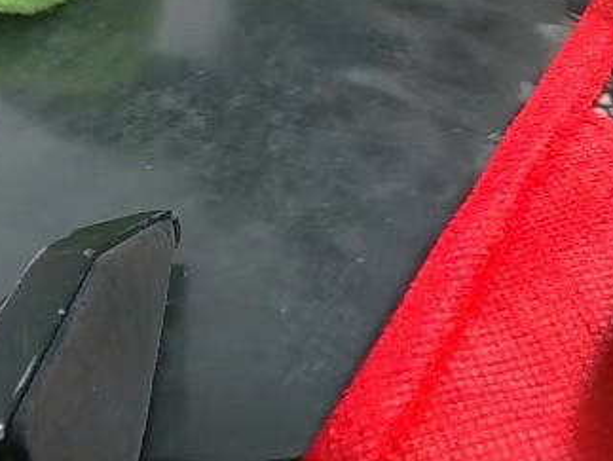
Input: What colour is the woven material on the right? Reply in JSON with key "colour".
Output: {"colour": "red"}
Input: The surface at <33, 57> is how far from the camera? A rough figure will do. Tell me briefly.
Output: Maybe 0.14 m.
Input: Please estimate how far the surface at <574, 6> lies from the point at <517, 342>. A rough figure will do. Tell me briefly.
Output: Just about 0.07 m.
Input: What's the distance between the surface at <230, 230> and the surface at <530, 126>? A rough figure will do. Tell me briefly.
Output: ~0.05 m
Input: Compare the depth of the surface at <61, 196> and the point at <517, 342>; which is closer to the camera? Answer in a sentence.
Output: It's the point at <517, 342>.
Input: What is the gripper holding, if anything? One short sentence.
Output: The gripper doesn't appear to be holding anything.
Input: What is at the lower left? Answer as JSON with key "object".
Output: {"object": "gripper finger"}
